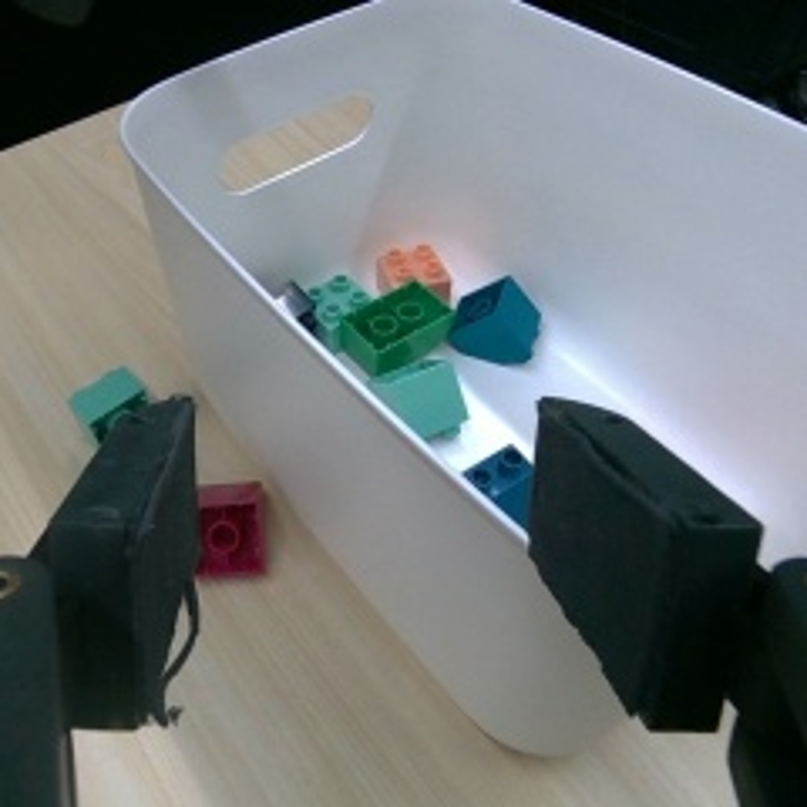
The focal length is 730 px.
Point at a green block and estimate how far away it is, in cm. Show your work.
Location: (102, 401)
Opposite edges: (83, 420), (135, 378)
Size in the image = √((135 - 83)² + (420 - 378)²) = 67 px
Real size ≈ 3.0 cm
Depth = focal length · real size / size in the image = 730 · 3.0 / 67 = 32.7 cm
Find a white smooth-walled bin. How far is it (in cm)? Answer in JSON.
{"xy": [771, 287], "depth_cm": 26.6}
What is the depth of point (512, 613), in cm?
17.7
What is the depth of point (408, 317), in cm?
36.6
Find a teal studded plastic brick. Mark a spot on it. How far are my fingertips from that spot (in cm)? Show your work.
Where the fingertips would meet: pixel (359, 445), depth ≈ 11.2 cm
Teal studded plastic brick: pixel (418, 391), depth ≈ 32.3 cm
Forward = object depth - fingertip depth = 32.3 - 11.2 = 21.1 cm
Right of the fingertips ≈ 4.3 cm
Down from the fingertips ≈ -1.1 cm
Distance = √(forward² + right² + down²) = √(21.1² + 4.3² + (-1.1)²) = 21.6 cm
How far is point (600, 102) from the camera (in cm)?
29.2
